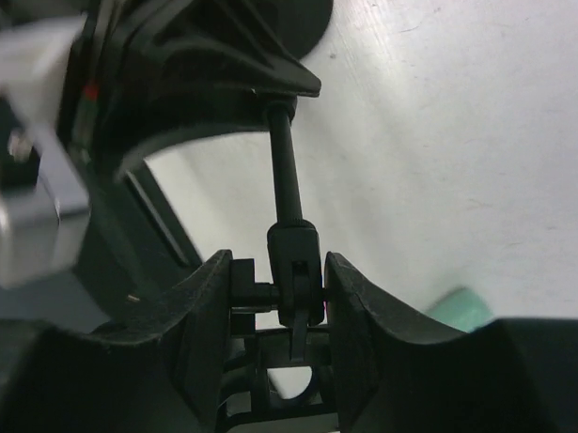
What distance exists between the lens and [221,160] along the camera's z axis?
0.383m

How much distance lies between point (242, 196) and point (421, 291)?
8.66 inches

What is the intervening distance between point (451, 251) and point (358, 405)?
1.126 ft

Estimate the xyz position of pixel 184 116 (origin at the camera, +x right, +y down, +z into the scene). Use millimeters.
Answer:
(-50, -48, 176)

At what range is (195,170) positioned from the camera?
1.284 ft

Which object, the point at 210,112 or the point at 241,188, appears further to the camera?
the point at 241,188

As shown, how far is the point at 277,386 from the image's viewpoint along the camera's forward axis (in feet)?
1.578

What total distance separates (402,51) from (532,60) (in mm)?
110

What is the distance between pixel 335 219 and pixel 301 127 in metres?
0.102

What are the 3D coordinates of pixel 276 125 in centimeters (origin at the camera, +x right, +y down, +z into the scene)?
(-0.6, -4.8, 19.4)

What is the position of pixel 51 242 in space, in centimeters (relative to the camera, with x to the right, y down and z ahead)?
(-7.0, 0.8, 10.7)

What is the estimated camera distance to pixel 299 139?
0.365 meters

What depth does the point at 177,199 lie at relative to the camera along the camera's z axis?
407 mm

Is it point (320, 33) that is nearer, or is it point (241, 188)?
point (320, 33)

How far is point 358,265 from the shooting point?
0.404 metres

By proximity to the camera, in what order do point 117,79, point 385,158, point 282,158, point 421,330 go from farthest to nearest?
point 385,158, point 282,158, point 117,79, point 421,330

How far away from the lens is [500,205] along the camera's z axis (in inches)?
14.22

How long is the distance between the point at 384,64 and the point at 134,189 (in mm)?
291

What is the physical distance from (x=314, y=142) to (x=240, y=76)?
0.200 metres

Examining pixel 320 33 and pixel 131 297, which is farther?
pixel 131 297

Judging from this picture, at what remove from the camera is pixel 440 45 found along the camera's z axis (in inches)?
12.59

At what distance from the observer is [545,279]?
0.382 meters

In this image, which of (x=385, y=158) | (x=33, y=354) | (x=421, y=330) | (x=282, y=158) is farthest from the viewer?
(x=385, y=158)
